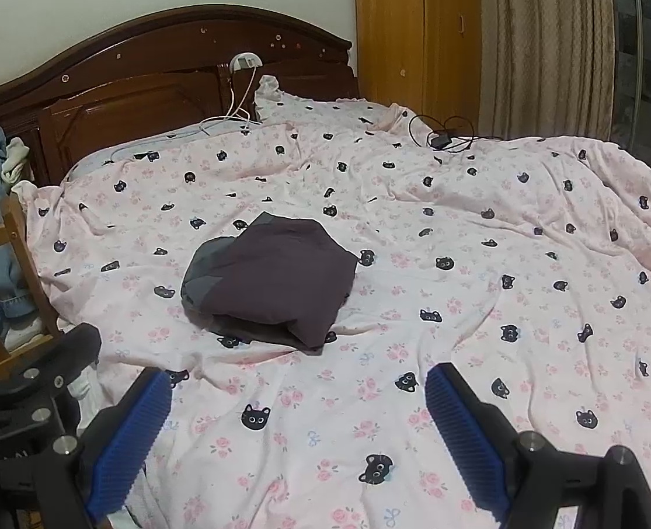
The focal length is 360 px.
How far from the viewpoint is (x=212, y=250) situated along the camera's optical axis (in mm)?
487

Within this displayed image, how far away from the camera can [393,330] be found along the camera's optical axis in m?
0.449

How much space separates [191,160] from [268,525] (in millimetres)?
835

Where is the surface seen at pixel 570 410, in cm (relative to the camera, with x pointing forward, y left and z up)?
(32.2, -29.0, -16.6)

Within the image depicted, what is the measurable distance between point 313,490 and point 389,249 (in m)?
0.444

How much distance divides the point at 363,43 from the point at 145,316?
1.748 metres

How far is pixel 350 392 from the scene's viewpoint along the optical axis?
1.190 ft

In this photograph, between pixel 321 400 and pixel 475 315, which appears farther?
pixel 475 315

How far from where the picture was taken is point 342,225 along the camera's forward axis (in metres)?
0.693

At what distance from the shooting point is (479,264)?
60.2 cm

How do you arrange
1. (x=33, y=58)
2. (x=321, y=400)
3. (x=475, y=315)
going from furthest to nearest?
(x=33, y=58), (x=475, y=315), (x=321, y=400)

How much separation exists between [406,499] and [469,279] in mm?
387

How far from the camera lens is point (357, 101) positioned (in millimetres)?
1553

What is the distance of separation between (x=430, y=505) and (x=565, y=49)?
6.945ft

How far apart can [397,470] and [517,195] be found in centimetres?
70.3

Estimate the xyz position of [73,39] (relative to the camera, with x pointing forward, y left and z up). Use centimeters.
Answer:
(82.0, 83.8, 78.4)

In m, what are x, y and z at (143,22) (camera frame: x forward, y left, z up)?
(0.946, 0.625, 0.873)

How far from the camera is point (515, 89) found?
167.9 centimetres

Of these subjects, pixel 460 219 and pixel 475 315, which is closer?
pixel 475 315

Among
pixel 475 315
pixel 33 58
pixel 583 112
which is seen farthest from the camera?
pixel 583 112

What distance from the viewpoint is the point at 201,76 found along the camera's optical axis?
3.789 ft

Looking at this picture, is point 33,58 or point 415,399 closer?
point 415,399

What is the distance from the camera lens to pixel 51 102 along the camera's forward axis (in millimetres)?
847
